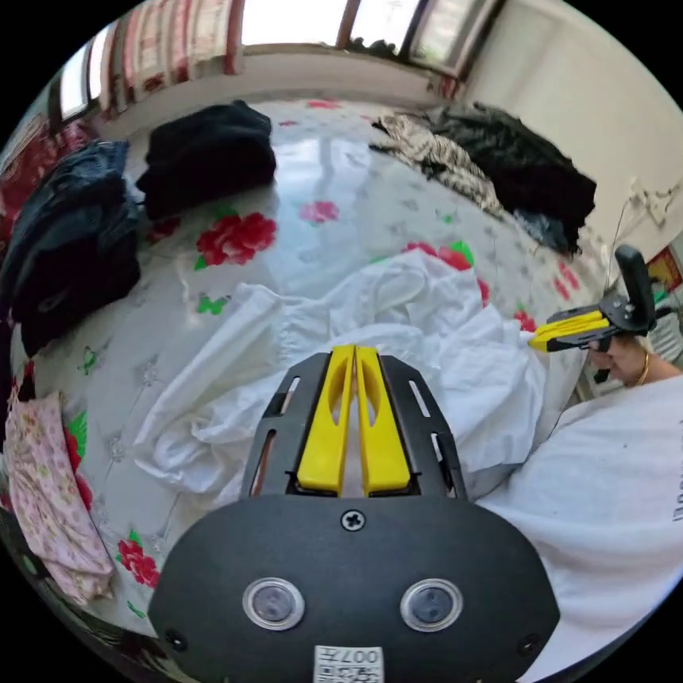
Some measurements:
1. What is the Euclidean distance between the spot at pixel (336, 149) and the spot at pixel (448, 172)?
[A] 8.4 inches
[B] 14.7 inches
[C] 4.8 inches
[B] 14.7 inches
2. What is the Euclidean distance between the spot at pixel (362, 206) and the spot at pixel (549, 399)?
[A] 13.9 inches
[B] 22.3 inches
[B] 22.3 inches
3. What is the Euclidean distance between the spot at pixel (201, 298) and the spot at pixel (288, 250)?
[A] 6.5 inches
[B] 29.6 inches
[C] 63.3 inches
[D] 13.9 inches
[A] 6.5 inches
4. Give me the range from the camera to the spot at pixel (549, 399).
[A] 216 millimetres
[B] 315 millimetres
[B] 315 millimetres
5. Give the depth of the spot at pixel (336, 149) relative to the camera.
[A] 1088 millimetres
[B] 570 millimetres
[B] 570 millimetres
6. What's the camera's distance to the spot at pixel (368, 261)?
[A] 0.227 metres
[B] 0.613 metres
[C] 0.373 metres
[C] 0.373 metres
